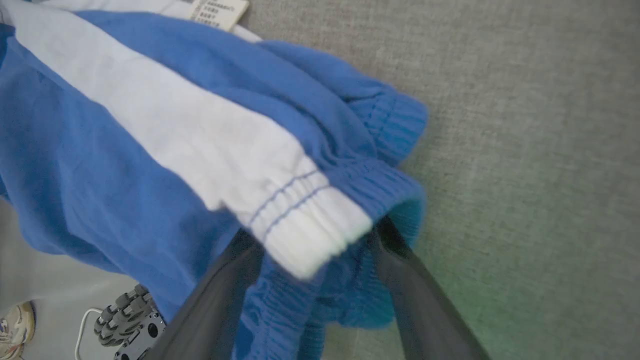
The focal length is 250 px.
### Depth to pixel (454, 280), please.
0.087 m from the camera.

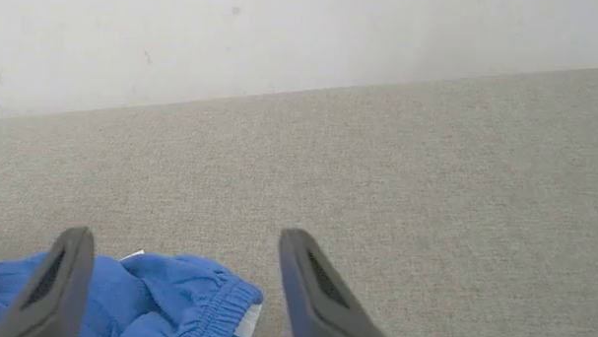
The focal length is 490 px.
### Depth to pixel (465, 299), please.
0.285 m from the camera.

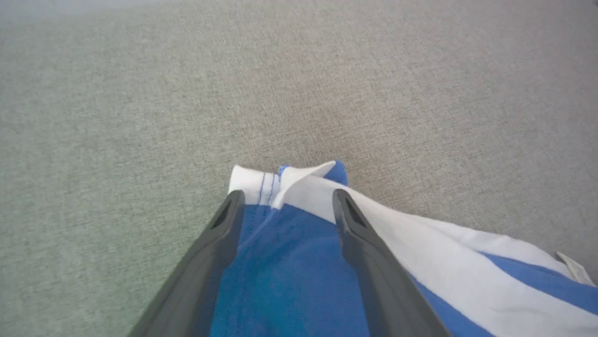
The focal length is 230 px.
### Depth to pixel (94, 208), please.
0.107 m from the camera.

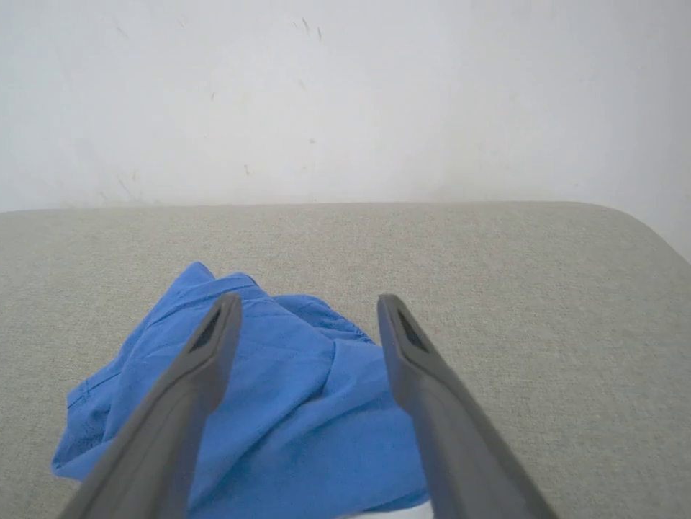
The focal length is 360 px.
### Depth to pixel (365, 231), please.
0.431 m from the camera.

